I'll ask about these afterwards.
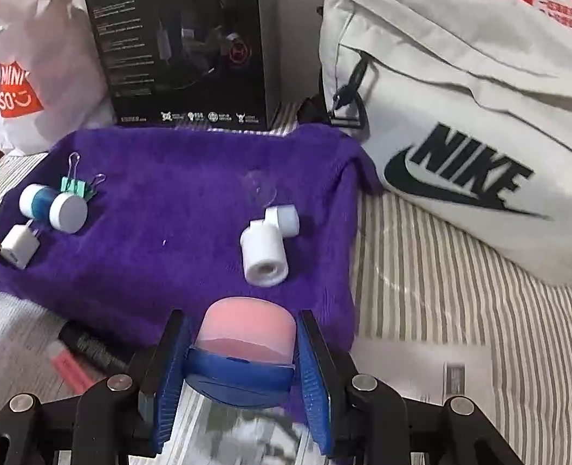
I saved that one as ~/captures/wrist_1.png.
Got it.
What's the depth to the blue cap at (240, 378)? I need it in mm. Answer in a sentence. Looking through the camera, the blue cap at (240, 378) is about 97 mm away.
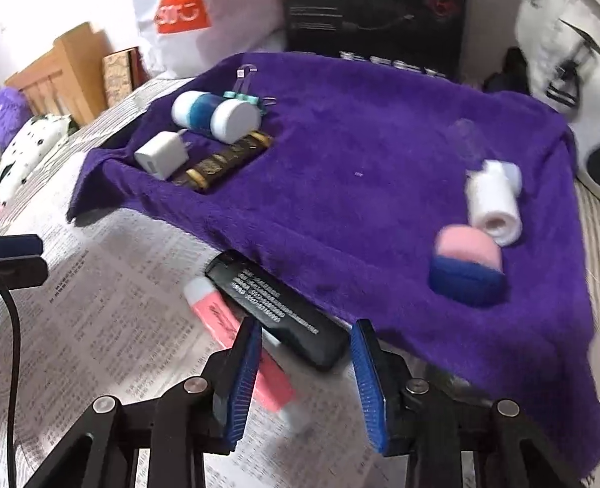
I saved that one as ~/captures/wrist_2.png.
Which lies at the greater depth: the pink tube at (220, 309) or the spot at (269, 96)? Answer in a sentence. Of the pink tube at (220, 309) and the spot at (269, 96), the camera is farther from the spot at (269, 96).
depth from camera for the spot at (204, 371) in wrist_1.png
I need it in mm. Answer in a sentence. Along the camera's viewing axis, the spot at (204, 371) in wrist_1.png is 98 mm out.
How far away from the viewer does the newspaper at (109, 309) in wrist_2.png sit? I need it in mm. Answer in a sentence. The z-distance from the camera to the newspaper at (109, 309) in wrist_2.png is 155 mm.
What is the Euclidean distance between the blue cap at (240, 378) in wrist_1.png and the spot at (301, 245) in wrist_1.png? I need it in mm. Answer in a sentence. The straight-line distance between the blue cap at (240, 378) in wrist_1.png and the spot at (301, 245) in wrist_1.png is 158 mm.
